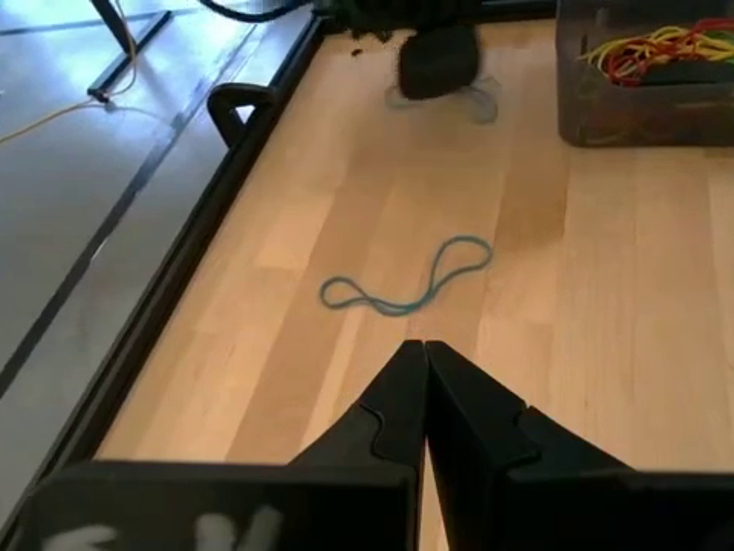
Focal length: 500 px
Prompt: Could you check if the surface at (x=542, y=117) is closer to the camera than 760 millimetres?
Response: yes

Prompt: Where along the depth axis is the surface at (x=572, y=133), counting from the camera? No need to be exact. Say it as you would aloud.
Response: three hundred ninety-five millimetres

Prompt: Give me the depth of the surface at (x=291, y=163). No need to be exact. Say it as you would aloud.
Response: four hundred seventy-three millimetres

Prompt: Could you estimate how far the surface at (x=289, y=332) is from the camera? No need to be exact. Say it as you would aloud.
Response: three hundred fifty-nine millimetres

